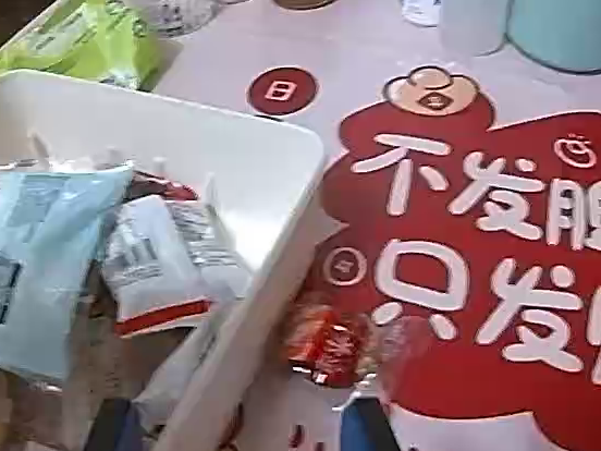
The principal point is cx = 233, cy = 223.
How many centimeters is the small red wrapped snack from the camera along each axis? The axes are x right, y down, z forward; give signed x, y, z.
(3.8, 4.9, 34.6)

